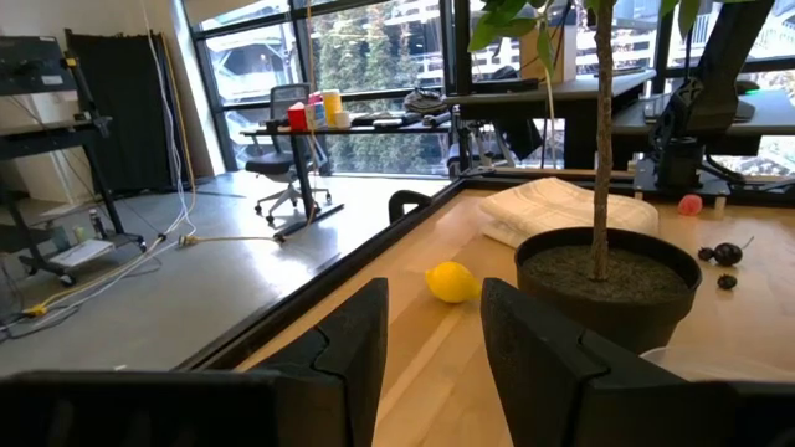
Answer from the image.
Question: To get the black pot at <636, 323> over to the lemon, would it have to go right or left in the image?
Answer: left

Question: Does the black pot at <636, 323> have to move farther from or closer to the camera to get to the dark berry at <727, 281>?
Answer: farther

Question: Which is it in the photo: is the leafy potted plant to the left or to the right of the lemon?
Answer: right

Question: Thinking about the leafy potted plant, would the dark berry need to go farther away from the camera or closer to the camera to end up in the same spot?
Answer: closer

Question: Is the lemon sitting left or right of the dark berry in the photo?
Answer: left

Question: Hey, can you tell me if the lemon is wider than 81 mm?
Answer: no

